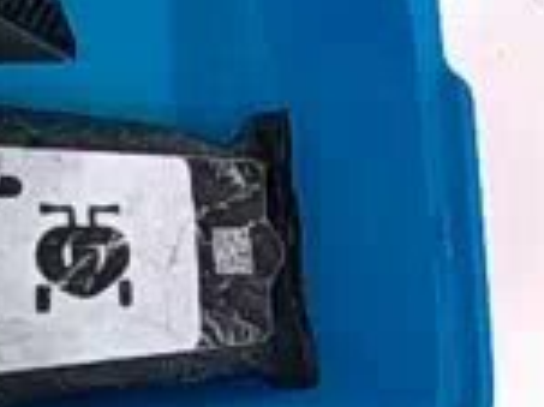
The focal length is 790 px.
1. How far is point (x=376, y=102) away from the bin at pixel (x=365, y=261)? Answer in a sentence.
The straight-line distance between point (x=376, y=102) and the bin at pixel (x=365, y=261) is 5.1 centimetres.
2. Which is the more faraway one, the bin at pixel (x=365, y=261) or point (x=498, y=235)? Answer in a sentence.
Out of the bin at pixel (x=365, y=261) and point (x=498, y=235), the one further from the camera is point (x=498, y=235).
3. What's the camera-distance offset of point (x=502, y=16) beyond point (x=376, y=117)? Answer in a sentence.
Relative to the camera, point (x=502, y=16) is deeper than point (x=376, y=117) by 12.3 centimetres.
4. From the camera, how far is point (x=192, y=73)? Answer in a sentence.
The distance from the camera to point (x=192, y=73) comes out to 27.6 centimetres.
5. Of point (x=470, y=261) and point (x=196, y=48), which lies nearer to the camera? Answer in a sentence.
Of point (x=470, y=261) and point (x=196, y=48), nearest the camera position is point (x=470, y=261).
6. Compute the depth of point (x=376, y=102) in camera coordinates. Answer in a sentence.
The distance from the camera to point (x=376, y=102) is 24.9 centimetres.
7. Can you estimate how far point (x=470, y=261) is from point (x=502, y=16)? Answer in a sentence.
Point (x=502, y=16) and point (x=470, y=261) are 17.8 centimetres apart.
